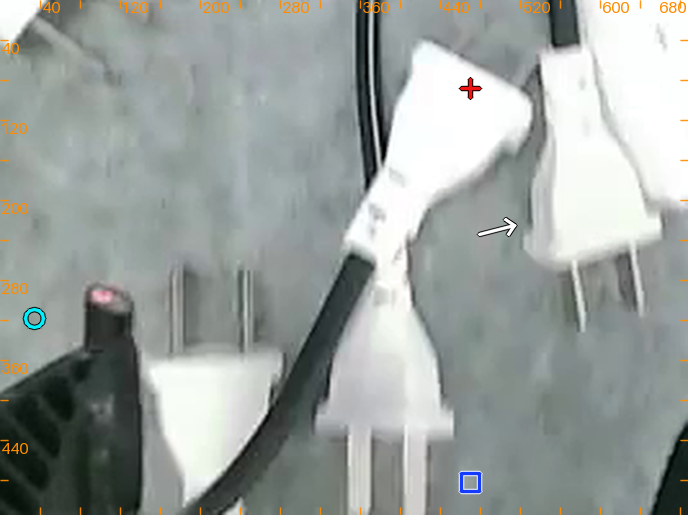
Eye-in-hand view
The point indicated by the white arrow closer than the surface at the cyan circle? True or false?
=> false
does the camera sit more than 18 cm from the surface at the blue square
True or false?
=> true
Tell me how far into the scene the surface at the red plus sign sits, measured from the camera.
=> ~24.4 cm
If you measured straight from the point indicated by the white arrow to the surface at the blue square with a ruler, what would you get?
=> ~5.5 cm
